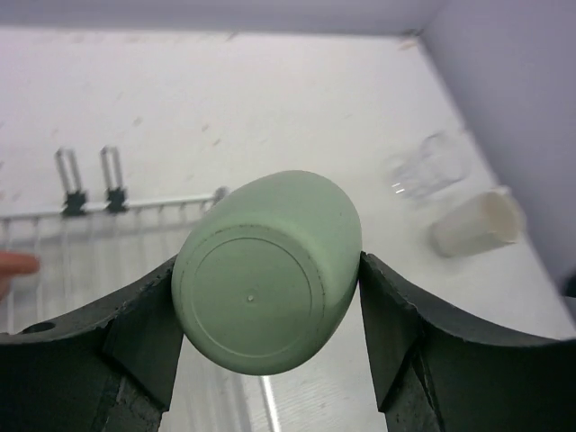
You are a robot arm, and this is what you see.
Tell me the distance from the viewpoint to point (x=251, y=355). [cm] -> 11
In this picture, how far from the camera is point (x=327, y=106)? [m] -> 0.61
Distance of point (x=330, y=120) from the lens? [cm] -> 60
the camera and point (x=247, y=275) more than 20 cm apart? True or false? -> False.
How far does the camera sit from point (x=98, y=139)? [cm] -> 44
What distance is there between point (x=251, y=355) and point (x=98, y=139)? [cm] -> 43
